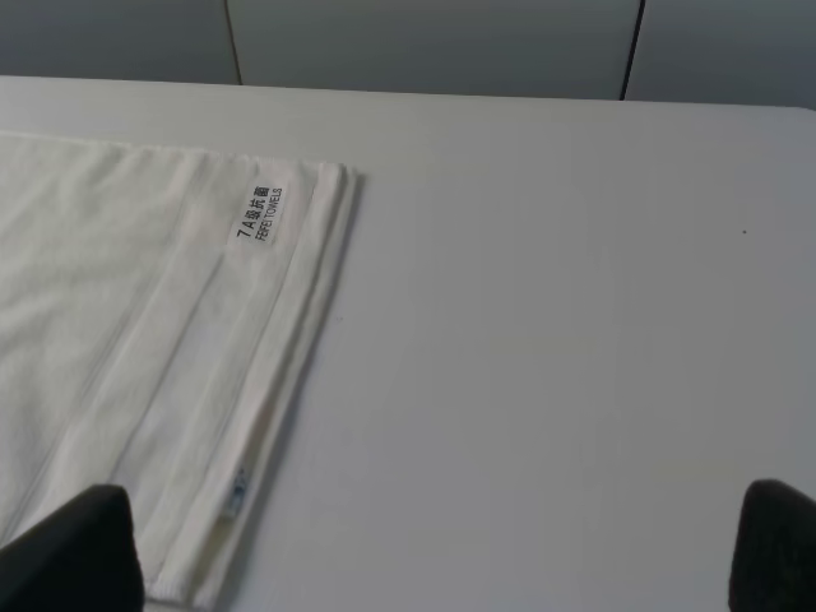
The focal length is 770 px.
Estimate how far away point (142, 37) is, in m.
0.724
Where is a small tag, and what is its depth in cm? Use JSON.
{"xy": [256, 223], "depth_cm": 55.2}
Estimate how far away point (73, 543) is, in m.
0.094
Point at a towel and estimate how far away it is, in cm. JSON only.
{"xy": [168, 273], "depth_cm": 51.9}
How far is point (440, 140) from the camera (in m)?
0.618
